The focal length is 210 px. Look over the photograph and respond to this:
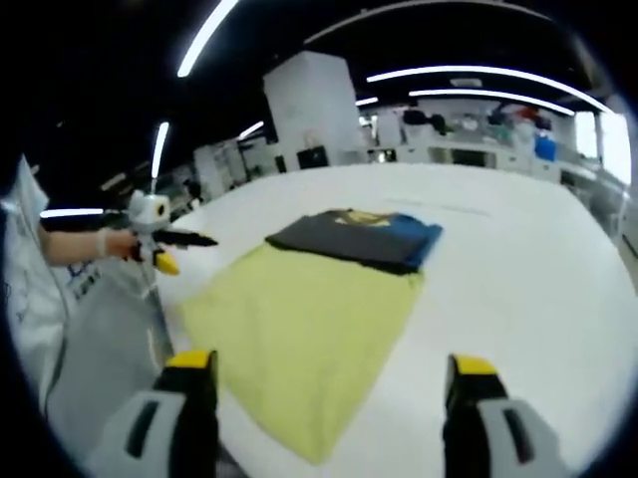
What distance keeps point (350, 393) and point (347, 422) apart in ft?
0.092

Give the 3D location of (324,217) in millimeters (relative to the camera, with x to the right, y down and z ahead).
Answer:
(-9, -98, 512)

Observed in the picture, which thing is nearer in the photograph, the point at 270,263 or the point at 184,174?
the point at 270,263

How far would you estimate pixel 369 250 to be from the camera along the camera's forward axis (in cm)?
32.9

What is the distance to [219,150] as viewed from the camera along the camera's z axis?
15.589ft

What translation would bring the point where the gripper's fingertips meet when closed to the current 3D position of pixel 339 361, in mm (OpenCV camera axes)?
(0, 46, 57)

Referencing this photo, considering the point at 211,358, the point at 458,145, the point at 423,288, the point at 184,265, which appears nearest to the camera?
the point at 211,358

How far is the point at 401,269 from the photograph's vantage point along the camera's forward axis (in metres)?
0.280

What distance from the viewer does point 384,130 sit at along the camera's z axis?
2.130m

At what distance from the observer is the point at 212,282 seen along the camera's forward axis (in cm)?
37.2

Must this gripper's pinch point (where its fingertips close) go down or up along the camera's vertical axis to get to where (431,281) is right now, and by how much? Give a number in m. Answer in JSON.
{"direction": "up", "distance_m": 0.023}

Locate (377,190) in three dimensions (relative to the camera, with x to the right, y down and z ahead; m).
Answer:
(0.162, -0.219, 0.650)

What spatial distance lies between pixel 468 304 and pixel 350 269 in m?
0.175

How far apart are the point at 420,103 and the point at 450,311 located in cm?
666.1

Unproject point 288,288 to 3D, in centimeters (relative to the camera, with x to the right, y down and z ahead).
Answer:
(-5.8, 4.6, 30.4)

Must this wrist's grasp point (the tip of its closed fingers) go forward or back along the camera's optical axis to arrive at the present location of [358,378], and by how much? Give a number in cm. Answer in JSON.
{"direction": "forward", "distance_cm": 3.8}

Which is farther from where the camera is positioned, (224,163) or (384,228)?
(224,163)

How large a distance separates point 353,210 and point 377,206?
0.068m

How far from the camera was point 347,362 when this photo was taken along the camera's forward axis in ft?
0.597

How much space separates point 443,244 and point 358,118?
3.487 meters

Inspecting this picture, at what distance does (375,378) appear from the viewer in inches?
6.43

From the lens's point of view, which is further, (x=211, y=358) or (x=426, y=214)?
(x=426, y=214)

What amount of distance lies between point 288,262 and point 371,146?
8.453 ft

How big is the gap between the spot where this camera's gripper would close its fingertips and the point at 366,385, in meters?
0.070

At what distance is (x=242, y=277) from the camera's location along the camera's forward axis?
359 mm

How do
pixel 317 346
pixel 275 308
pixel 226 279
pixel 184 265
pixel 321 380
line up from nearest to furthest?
pixel 321 380
pixel 317 346
pixel 275 308
pixel 226 279
pixel 184 265

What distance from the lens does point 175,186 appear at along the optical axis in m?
4.167
